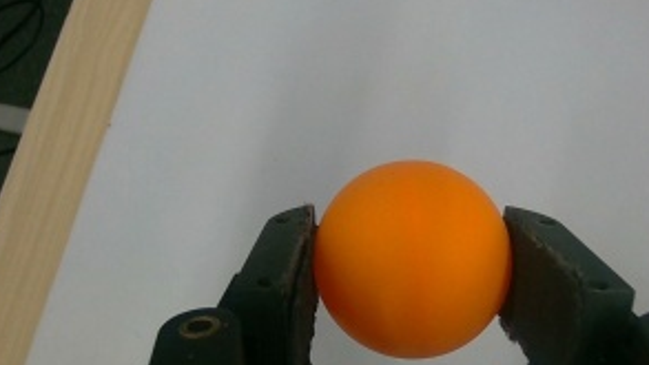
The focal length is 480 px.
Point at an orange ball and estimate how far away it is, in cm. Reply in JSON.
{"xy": [410, 266], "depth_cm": 7.8}
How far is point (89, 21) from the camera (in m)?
0.392
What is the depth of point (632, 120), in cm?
24.9
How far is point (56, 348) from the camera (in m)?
0.319
